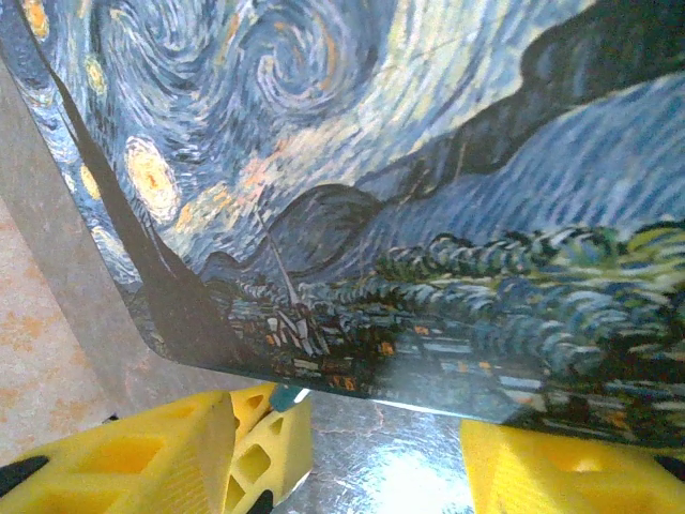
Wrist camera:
nearest to cam (the worktop at <401, 471>|the point at <299, 126>): the point at <299, 126>
farther item, the point at <564, 427> vs the point at <65, 226>: the point at <65, 226>
sensor-to-point at <562, 320> distance: 0.052m
the point at <284, 217> observed depth: 0.071m
foreground pick, the point at <358, 448> vs the point at <225, 292>: the point at <225, 292>
point-to-point distance the point at <564, 427>–the worktop at <401, 471>: 0.185m
measured distance the point at <358, 448> to the point at <65, 226>: 0.343m
